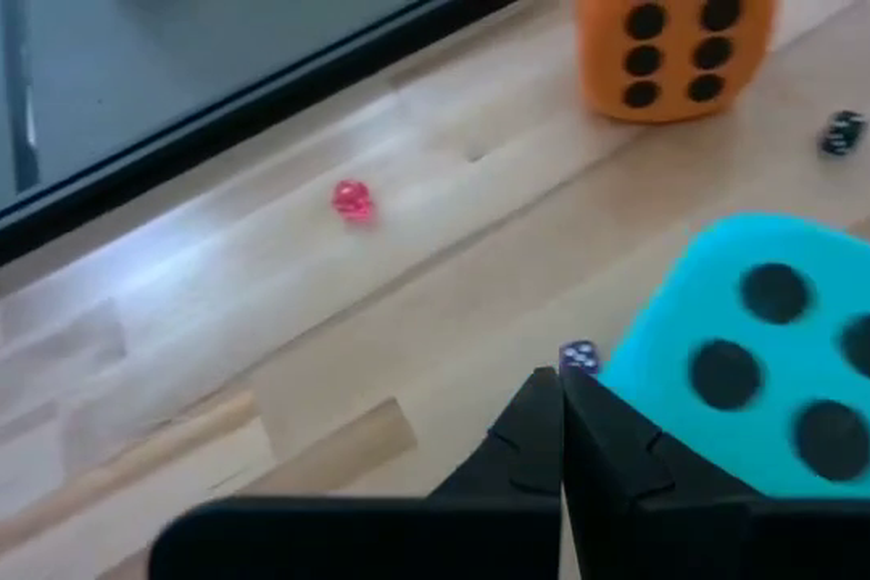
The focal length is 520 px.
Question: Homework: in the wrist camera image, how far above or below the gripper axis is the die located at 806,360?
Answer: That's 1 millimeter up, gripper frame.

Question: how much further forward from the jaw tips to the die located at 806,360
Answer: About 10 millimeters, forward only.

Question: How far must I translate sideways so my jaws align with the die located at 806,360?
Answer: About 57 millimeters to the right.

